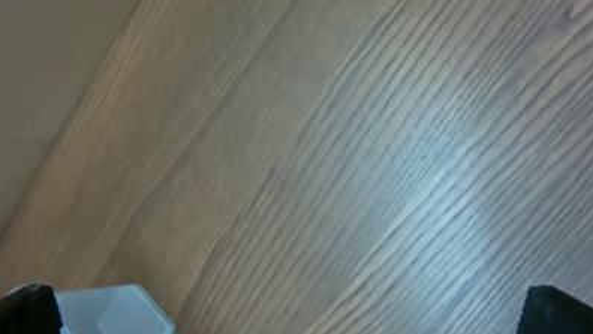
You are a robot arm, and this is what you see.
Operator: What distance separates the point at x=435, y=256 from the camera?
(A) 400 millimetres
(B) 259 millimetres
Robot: A
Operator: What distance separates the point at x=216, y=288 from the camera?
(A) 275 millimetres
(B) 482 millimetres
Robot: B
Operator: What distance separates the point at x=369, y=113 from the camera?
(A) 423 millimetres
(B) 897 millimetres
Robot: A
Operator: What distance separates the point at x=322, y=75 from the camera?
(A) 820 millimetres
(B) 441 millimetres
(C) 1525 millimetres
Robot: B
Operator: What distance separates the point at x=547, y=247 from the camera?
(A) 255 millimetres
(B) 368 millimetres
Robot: B
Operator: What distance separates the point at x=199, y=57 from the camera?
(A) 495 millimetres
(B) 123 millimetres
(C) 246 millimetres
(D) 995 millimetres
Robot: A
